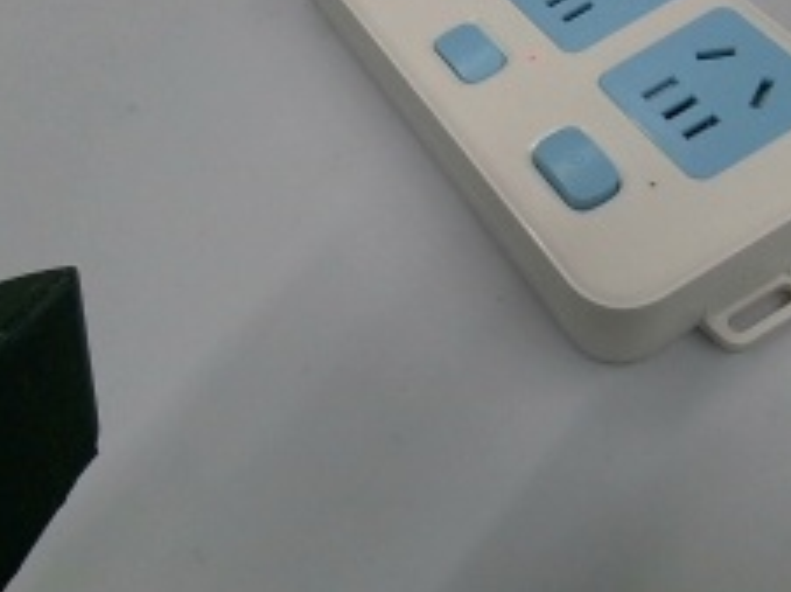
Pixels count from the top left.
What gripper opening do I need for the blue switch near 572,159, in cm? 1.2 cm
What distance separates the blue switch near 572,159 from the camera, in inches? 6.1 in
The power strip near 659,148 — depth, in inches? 6.1 in
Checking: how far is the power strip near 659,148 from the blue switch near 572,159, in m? 0.018 m
